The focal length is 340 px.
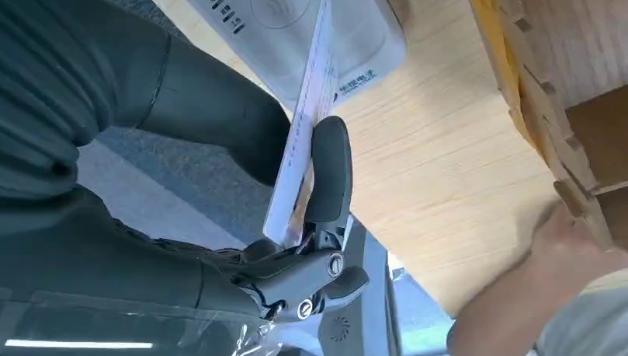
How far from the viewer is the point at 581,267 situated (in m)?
0.337

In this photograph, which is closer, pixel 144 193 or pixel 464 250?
pixel 464 250

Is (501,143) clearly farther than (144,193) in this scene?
No

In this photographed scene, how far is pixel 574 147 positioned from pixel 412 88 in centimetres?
12.8

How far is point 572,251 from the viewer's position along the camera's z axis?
1.086 feet

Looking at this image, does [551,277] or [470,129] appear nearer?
[470,129]

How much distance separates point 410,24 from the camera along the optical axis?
0.702 ft

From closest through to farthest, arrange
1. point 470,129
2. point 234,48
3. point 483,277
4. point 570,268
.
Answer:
1. point 234,48
2. point 470,129
3. point 570,268
4. point 483,277

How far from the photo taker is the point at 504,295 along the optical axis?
0.420m

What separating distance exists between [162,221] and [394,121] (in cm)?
184.8

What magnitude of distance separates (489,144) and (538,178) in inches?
2.93

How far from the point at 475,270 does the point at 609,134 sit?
33.6 centimetres

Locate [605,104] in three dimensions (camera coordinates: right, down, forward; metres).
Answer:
(0.142, -0.036, 0.164)

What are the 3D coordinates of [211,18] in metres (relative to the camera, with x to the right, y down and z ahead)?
(-0.058, -0.090, 0.189)

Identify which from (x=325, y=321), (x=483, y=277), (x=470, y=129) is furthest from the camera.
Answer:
(x=325, y=321)

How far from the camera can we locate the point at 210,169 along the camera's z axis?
1542 mm

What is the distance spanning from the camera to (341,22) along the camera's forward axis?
187 millimetres

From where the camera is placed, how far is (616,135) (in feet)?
0.495

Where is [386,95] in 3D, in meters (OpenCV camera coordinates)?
(0.054, -0.061, 0.253)

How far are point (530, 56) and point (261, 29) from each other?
0.135 m

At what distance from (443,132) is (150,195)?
168.8 cm

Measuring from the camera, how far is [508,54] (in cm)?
15.5

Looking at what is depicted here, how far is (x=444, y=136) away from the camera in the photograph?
279 millimetres
